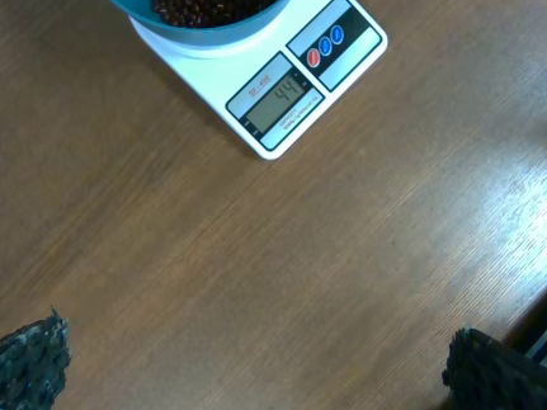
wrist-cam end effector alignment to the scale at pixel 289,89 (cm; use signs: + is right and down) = 2.1, -0.3
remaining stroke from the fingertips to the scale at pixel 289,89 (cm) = 28.5
